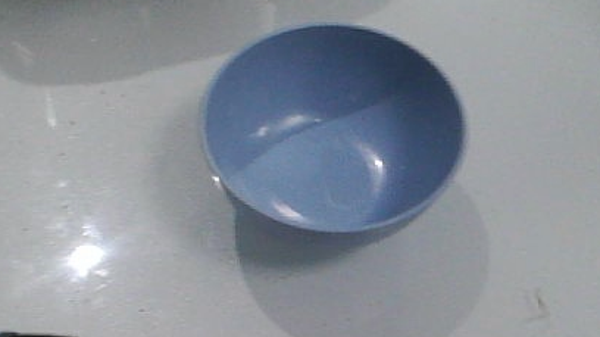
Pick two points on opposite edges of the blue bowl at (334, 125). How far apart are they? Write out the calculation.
Physical size: about 13.0 cm
Edge pixels: (203, 128), (462, 128)
Apparent size = 462 - 203 = 259 px
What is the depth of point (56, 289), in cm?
37.4
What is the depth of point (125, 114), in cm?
43.7
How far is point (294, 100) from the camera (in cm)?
41.9
